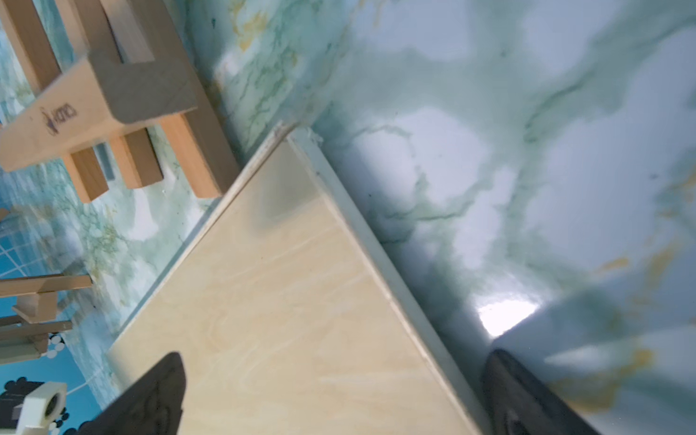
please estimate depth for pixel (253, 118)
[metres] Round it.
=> 0.12 metres.
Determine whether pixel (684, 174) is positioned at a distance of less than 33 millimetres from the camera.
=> No.
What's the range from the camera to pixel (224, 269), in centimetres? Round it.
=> 15 centimetres.
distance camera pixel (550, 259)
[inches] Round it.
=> 3 inches.
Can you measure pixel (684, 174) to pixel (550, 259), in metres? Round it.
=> 0.03 metres.
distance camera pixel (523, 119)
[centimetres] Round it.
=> 7 centimetres.
